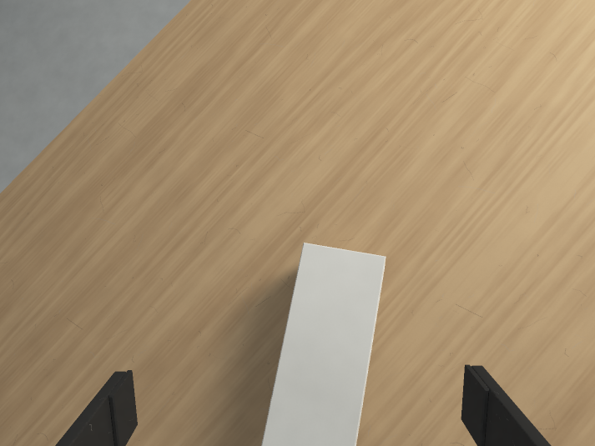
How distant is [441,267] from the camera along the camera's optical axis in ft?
0.882

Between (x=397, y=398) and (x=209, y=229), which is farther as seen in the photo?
(x=209, y=229)

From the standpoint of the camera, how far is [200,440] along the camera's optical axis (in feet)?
0.885

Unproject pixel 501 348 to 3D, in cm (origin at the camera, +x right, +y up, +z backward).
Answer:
(12.7, -7.8, -25.0)

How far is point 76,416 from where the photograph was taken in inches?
11.44

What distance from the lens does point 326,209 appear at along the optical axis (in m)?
0.295

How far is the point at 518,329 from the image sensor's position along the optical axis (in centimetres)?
25.1

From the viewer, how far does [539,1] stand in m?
0.305

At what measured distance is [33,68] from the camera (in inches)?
48.32

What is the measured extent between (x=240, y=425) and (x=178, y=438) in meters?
0.045

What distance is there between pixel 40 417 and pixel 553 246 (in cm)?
38.0

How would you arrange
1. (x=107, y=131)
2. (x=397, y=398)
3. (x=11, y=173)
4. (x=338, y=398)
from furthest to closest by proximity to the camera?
(x=11, y=173), (x=107, y=131), (x=397, y=398), (x=338, y=398)

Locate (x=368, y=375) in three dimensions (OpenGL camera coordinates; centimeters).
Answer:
(4.6, -9.9, -26.0)

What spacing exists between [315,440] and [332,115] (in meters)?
0.225

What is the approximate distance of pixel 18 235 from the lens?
34.1 cm

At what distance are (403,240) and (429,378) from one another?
9.0 centimetres

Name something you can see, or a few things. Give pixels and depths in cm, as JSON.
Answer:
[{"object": "block", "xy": [325, 350], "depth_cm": 22.6}]

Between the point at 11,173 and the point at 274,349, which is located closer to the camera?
the point at 274,349
